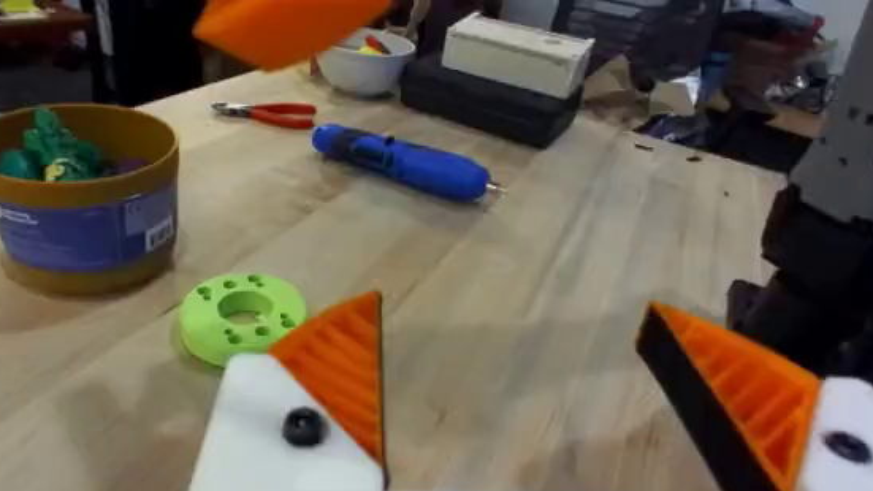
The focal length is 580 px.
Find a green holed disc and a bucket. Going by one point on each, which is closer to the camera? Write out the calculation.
Green holed disc: at (243, 309), depth ≈ 42.6 cm
Bucket: at (87, 232), depth ≈ 38.3 cm
Comparison: 38.3 < 42.6
Closer to the camera: bucket
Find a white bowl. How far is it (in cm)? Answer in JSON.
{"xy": [362, 73], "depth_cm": 81.6}
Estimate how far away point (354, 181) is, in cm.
63.6
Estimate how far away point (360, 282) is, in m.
0.482
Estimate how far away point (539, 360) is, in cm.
43.1
